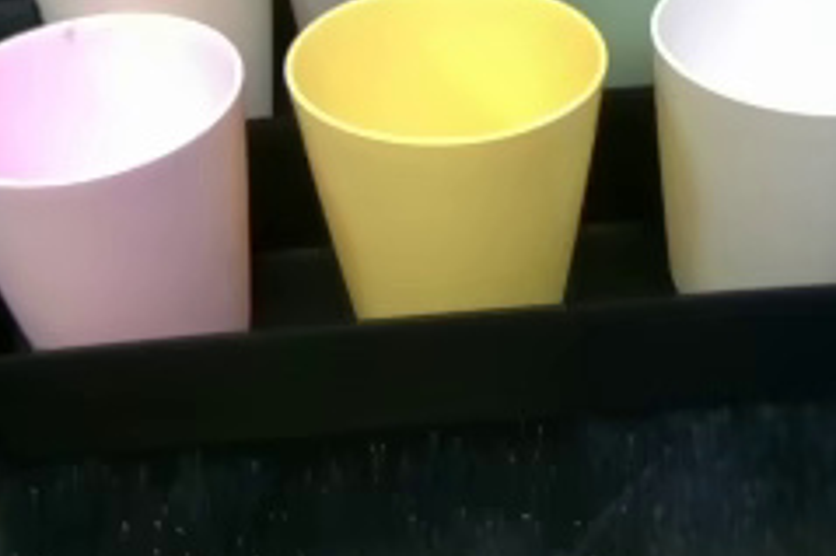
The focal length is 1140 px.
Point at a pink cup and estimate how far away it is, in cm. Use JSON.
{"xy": [82, 120], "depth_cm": 30.1}
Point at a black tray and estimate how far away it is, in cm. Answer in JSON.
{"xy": [634, 347], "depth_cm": 27.5}
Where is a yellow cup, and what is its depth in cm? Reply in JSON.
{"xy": [445, 75], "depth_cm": 31.3}
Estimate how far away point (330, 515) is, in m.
0.271
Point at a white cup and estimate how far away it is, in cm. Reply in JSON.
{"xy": [820, 50], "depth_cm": 29.9}
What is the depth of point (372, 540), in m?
0.264
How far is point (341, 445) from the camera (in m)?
0.289
